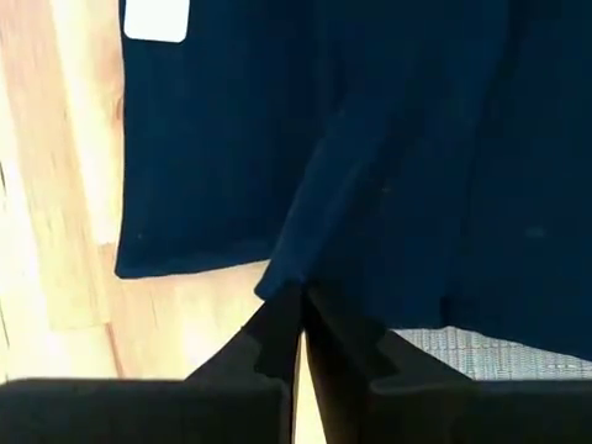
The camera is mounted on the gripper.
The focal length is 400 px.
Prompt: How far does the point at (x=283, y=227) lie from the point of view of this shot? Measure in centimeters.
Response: 21.4

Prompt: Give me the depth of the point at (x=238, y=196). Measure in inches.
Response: 8.7

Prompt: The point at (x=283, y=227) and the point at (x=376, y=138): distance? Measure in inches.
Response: 2.6

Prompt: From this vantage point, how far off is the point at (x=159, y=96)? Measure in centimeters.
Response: 22.5

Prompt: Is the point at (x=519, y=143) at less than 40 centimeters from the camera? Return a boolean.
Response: true

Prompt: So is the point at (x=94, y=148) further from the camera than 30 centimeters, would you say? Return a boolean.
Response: false

